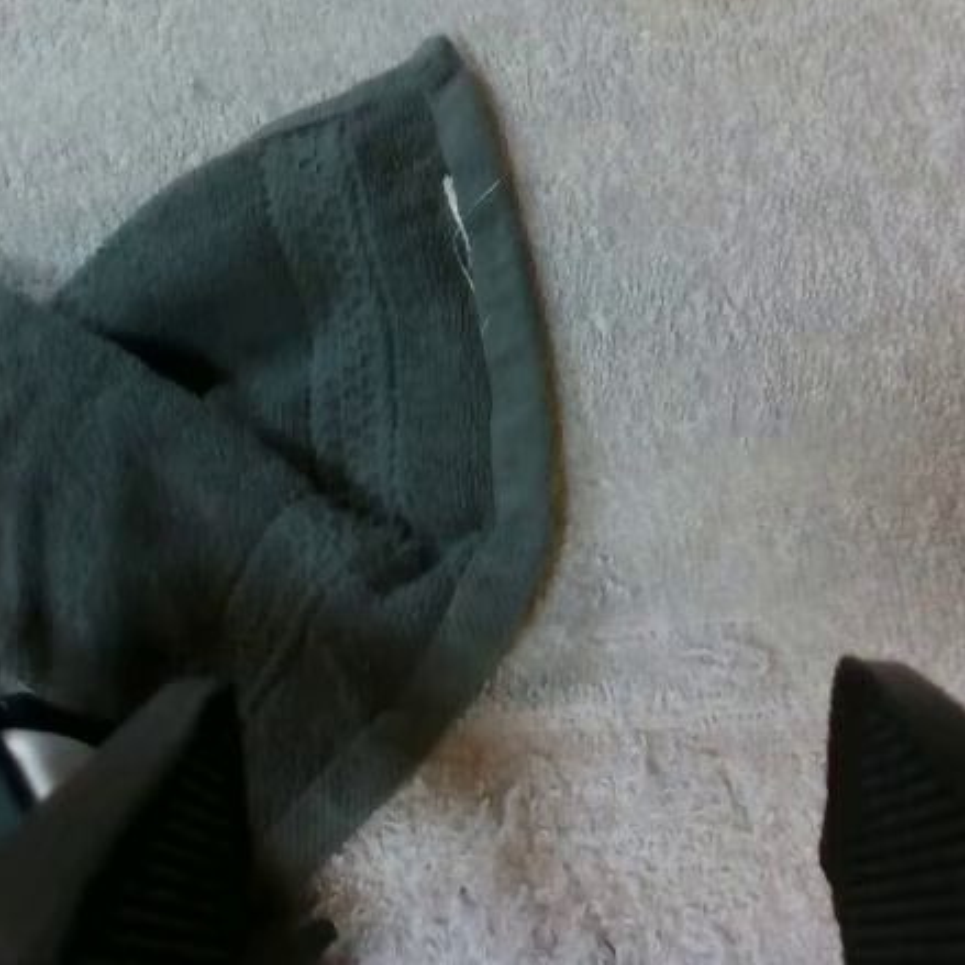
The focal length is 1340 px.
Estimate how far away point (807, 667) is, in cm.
32.1
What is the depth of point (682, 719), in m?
0.33
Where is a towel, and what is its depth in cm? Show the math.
Pixel: (251, 460)
Endpoints: (110, 239), (284, 870)
Span in pixels = sqrt((284 - 110)^2 + (870 - 239)^2) = 655 px
Actual span: about 18.5 cm
Distance from the camera = focal length * actual span / span in pixels = 1340 * 18.5 / 655 = 37.8 cm
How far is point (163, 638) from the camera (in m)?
0.37
